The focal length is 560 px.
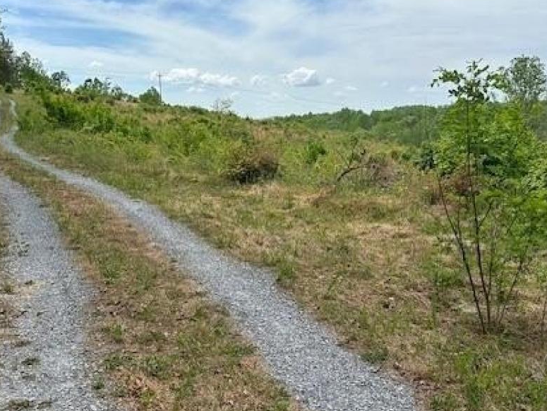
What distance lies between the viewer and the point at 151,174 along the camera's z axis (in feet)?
52.4

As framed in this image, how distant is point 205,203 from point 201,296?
5.54 m

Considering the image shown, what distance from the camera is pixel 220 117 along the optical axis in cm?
3707

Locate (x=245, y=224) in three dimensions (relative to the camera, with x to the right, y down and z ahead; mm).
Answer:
(-514, 351, 10218)

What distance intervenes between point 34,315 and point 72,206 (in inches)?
222

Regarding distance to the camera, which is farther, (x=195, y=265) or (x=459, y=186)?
(x=195, y=265)

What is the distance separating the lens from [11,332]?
5499 mm

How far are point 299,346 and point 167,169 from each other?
11.8m

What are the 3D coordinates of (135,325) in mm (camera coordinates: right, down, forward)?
(-1411, 1225, 5755)

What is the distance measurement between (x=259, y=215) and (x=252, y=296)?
4514 mm

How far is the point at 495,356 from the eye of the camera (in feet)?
16.6

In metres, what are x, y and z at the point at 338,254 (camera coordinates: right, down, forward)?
(0.97, 0.73, 8.44)

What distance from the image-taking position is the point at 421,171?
51.6ft

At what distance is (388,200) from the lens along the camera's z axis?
40.8 ft

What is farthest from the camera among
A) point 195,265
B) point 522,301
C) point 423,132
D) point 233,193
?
point 423,132

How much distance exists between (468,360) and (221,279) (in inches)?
133

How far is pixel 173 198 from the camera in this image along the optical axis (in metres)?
12.6

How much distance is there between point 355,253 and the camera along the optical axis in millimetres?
8515

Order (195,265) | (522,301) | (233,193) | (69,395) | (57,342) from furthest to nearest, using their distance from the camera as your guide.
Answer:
(233,193)
(195,265)
(522,301)
(57,342)
(69,395)

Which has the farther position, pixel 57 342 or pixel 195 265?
pixel 195 265

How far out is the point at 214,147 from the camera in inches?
721

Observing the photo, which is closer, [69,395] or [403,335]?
[69,395]

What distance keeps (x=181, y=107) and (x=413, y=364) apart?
134ft
